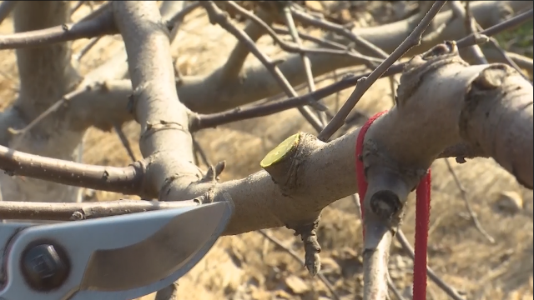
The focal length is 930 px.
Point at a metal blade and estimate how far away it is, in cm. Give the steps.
Location: (155, 252)
Opposite edges: (80, 289), (229, 216)
Apparent size = √((229 − 80)² + (289 − 216)²) = 166 px
True size ≈ 4.9 cm
Depth = focal length × true size / apparent size = 930 × 4.9 / 166 = 27.5 cm
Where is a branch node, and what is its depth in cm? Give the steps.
Location: (309, 245)
Opposite edges: (306, 223), (314, 275)
Apparent size = √((314 − 306)² + (275 − 223)²) = 53 px
True size ≈ 1.7 cm
Depth = focal length × true size / apparent size = 930 × 1.7 / 53 = 29.8 cm
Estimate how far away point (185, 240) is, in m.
0.275
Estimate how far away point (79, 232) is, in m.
0.275
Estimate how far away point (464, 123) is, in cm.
21.6
